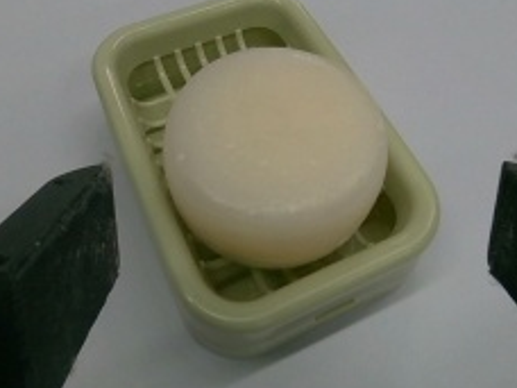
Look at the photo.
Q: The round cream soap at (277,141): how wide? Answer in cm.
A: 6 cm
